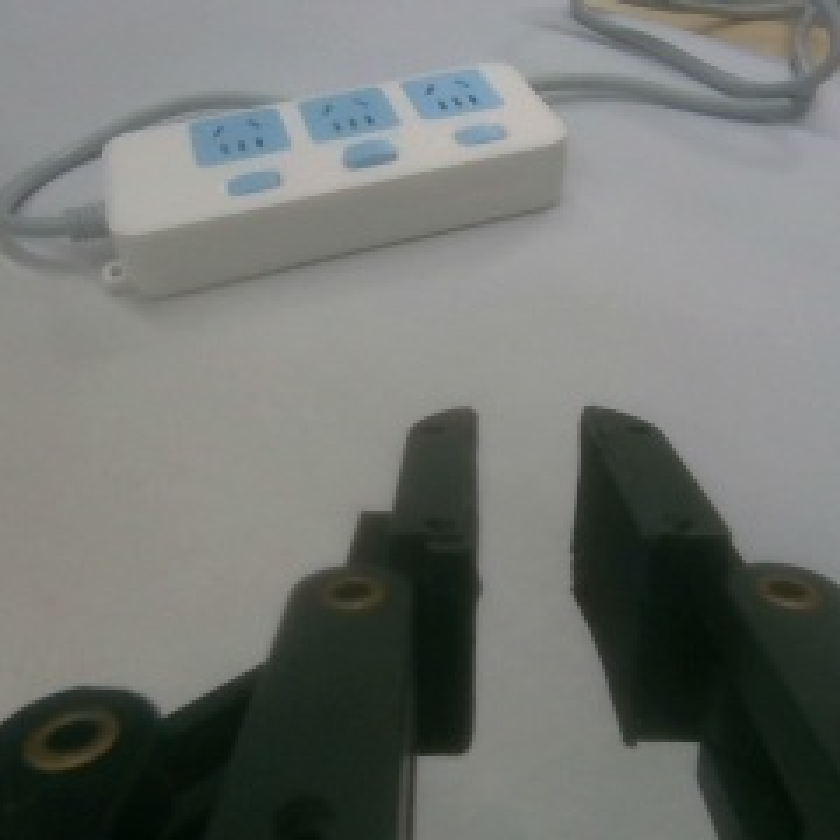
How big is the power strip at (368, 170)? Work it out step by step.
Real size ≈ 16.1 cm
Edges: (109, 220), (563, 133)
Size in pixels = √((563 - 109)² + (220 - 133)²) = 462 px
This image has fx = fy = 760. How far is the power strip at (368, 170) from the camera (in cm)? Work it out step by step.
Depth = focal length · real size / size in pixels = 760 · 16.1 / 462 = 26.5 cm
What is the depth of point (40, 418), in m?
0.23
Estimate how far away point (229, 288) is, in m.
0.27
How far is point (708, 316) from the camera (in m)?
0.26
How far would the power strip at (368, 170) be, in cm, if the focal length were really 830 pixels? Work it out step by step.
Depth = focal length · real size / size in pixels = 830 · 16.1 / 462 = 28.9 cm
